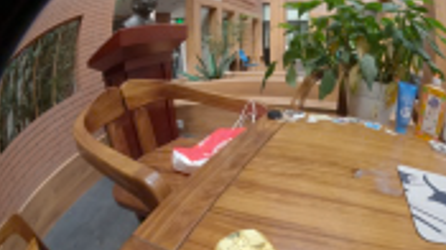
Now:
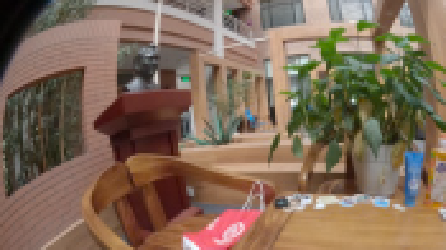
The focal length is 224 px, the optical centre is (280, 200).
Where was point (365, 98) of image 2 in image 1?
[363, 37]
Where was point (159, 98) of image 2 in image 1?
[155, 32]
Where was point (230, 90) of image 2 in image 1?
[225, 31]
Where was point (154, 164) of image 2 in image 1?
[147, 88]
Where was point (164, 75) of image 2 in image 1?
[159, 17]
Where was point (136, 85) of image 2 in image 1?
[133, 22]
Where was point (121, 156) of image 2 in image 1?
[113, 89]
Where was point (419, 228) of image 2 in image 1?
[409, 149]
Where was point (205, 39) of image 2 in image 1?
out of view
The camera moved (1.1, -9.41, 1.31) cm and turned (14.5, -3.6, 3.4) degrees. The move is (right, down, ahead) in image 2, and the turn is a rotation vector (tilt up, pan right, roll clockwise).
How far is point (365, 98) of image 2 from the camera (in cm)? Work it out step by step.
Same point in image 1: (363, 37)
Lens distortion: too large to triangulate
Depth ≈ 90.8 cm
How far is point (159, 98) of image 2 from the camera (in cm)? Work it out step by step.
Same point in image 1: (155, 32)
Lens distortion: too large to triangulate
Depth ≈ 120.3 cm
